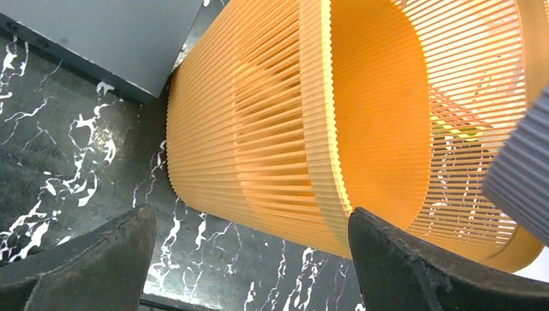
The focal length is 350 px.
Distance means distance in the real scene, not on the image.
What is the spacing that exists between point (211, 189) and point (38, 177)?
187 millimetres

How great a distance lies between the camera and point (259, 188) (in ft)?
0.75

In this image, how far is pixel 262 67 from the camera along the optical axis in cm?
22.1

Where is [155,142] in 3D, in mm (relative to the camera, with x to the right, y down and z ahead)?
(-139, -15, 406)

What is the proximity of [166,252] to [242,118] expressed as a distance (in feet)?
0.79

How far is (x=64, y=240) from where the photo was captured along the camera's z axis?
345 millimetres

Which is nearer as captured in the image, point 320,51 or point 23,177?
point 320,51

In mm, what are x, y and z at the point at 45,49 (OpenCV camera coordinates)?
(-227, -105, 339)

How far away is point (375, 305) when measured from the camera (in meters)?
0.12

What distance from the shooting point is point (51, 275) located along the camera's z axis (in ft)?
0.23

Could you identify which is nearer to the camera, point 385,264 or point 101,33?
point 385,264

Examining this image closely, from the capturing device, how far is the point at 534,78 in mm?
315

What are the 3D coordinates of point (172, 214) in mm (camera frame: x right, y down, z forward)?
(-122, 70, 409)

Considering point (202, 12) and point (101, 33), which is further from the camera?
point (202, 12)

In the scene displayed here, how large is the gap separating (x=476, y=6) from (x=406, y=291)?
34.3cm

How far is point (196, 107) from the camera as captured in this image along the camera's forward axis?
313mm

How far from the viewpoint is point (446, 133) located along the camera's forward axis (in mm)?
350

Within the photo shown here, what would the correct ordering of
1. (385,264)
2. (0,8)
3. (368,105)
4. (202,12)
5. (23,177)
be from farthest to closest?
(202,12)
(368,105)
(23,177)
(0,8)
(385,264)

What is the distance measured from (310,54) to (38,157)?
309 mm

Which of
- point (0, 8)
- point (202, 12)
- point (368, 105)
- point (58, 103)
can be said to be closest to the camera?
point (0, 8)

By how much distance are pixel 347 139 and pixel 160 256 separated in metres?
0.26

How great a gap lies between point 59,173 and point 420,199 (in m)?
0.36

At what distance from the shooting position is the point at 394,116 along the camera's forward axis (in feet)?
1.29
